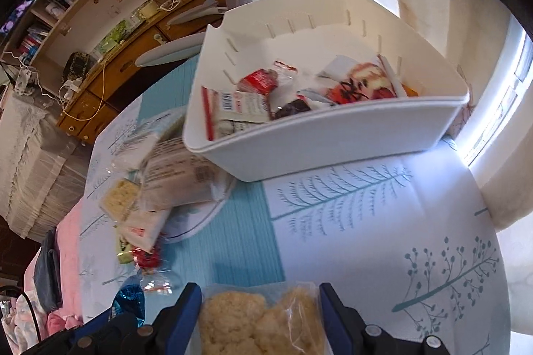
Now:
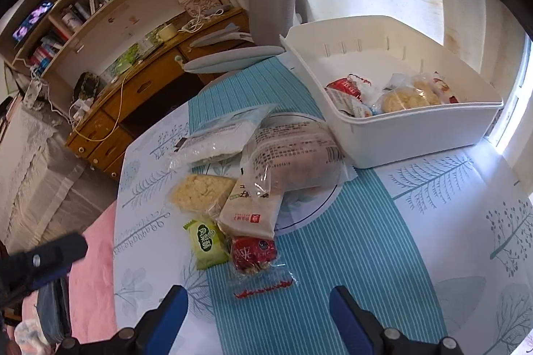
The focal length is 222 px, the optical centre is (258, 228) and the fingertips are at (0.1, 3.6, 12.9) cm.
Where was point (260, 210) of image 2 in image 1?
[146, 225]
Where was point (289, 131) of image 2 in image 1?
[174, 147]
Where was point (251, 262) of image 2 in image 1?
[141, 267]
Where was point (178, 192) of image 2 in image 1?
[107, 198]
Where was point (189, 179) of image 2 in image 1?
[117, 185]
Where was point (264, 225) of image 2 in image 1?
[145, 239]
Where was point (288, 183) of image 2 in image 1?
[165, 202]
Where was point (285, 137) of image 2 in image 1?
[168, 155]
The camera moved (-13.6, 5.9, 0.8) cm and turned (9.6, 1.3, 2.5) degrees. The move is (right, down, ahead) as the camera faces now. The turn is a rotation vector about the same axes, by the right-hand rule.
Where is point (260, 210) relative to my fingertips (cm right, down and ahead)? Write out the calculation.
In image 1: (146, 225)
Lens distortion: too large to triangulate
Depth by eye ≈ 21.8 cm
Right of the camera = (x − centre x) × depth ÷ focal length = (260 − 258) × 21.8 ÷ 222 = 0.2 cm
Down from the camera = (y − centre y) × depth ÷ focal length = (210 − 228) × 21.8 ÷ 222 = -1.8 cm
From the fingertips = (right, down, depth) − fingertips = (0.2, -1.8, 21.8) − (0.1, 3.6, 12.9) = (0.1, -5.4, 8.9) cm
Between the fingers? no
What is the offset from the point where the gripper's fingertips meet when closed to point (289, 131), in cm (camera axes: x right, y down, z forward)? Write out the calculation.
In image 1: (174, 147)
Lens distortion: too large to triangulate
Depth by eye ≈ 22.6 cm
Right of the camera ≈ 3.5 cm
Down from the camera ≈ -10.7 cm
From the fingertips = (right, down, depth) − fingertips = (3.5, -10.7, 22.6) − (0.1, 3.6, 12.9) = (3.4, -14.3, 9.7) cm
Between the fingers? no
